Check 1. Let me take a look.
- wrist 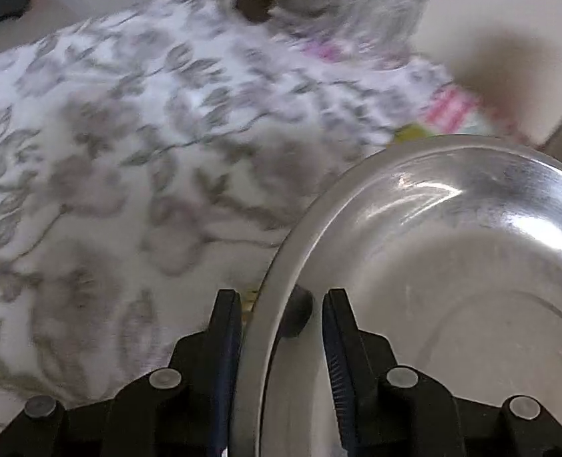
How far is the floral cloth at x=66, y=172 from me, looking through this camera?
Looks like 27.0 centimetres.
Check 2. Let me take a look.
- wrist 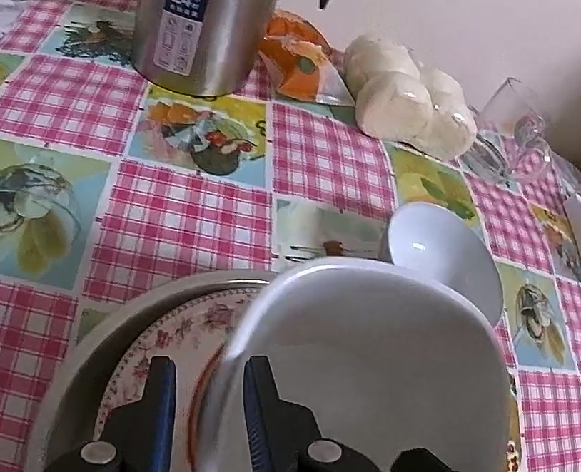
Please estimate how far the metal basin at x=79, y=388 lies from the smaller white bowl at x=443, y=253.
It's about 29.6 centimetres.
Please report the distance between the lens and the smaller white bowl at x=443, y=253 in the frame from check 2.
About 35.5 centimetres.
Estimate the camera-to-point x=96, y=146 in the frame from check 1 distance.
About 29.1 centimetres.
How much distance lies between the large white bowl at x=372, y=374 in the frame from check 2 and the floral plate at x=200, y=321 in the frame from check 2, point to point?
My estimate is 9.3 centimetres.
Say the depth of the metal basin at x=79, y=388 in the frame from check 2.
Roughly 16.0 centimetres from the viewpoint.
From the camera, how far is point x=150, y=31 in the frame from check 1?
Approximately 39.8 centimetres.
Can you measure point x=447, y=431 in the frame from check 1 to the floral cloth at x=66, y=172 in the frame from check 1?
29.0 centimetres
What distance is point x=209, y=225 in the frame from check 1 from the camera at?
Approximately 28.3 centimetres.
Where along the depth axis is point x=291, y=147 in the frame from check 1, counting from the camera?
Depth: 35.2 centimetres.
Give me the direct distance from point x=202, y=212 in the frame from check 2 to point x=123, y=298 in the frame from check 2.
It comes to 9.4 centimetres.
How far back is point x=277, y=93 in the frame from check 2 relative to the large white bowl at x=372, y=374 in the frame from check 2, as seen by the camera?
Around 27.4 centimetres deeper.
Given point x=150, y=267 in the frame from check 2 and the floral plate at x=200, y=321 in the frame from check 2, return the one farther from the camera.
The more distant is point x=150, y=267 in the frame from check 2.
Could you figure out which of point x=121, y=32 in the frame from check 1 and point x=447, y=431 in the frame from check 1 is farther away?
The more distant is point x=121, y=32 in the frame from check 1.
